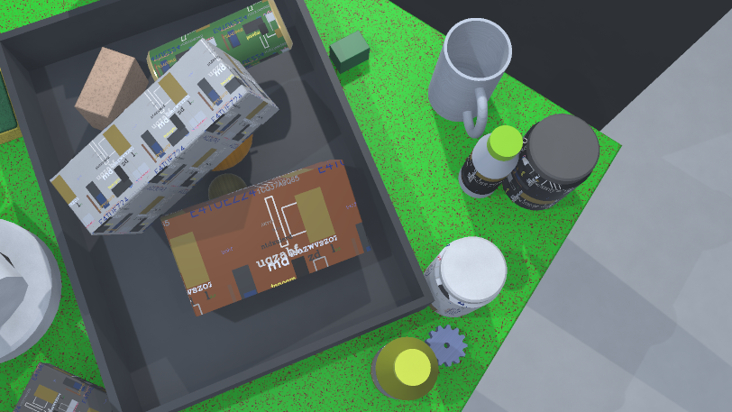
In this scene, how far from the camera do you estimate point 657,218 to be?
5.325ft

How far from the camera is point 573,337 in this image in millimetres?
1550

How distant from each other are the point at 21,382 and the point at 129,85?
1.017 feet

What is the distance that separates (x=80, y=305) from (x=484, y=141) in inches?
15.63

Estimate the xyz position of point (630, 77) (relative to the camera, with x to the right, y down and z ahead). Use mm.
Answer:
(345, -168, 964)

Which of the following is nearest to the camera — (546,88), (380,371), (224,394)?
(380,371)

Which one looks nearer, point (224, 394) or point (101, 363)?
point (101, 363)

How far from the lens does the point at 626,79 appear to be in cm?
97.4

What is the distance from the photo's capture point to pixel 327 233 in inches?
27.18

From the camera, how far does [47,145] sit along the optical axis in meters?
0.738

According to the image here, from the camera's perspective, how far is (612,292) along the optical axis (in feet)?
5.176

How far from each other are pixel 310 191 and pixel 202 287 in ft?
0.430

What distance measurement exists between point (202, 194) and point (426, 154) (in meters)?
0.240

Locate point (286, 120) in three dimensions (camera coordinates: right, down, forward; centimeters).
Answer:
(-8.5, -9.2, 78.5)

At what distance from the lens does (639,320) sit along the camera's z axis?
1.566m

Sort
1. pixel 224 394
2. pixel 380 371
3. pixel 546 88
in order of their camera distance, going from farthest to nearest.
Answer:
pixel 546 88, pixel 224 394, pixel 380 371

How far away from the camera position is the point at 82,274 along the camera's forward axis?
681mm

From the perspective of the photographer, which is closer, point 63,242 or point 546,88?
point 63,242

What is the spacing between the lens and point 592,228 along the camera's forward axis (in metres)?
1.609

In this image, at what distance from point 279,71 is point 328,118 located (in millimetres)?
76

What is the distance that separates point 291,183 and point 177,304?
17.8cm

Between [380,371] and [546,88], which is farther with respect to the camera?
[546,88]

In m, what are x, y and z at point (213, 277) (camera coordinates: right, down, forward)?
(-0.138, 0.064, 0.661)
